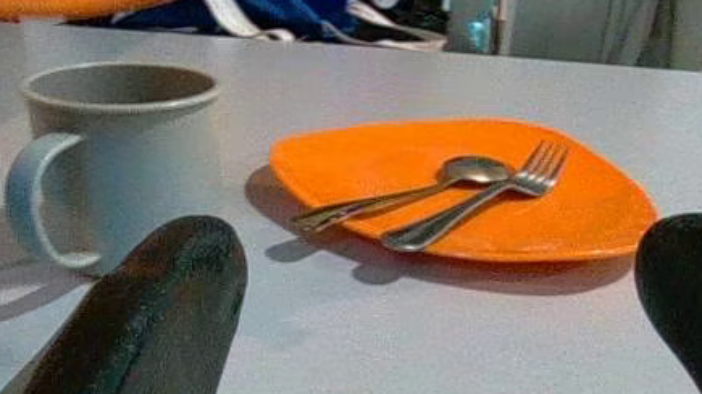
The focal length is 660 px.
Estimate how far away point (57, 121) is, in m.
0.248
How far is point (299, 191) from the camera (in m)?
0.343
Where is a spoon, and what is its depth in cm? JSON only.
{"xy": [460, 168], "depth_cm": 40.3}
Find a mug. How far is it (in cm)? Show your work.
Location: (120, 160)
Edges: (10, 168), (220, 168)
Span in pixels = 220 - 10 = 210 px
Actual span: about 8.7 cm
Distance = focal length * actual span / span in pixels = 660 * 8.7 / 210 = 27.3 cm
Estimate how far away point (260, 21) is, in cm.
90.8
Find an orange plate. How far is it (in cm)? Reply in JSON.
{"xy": [597, 213], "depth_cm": 37.2}
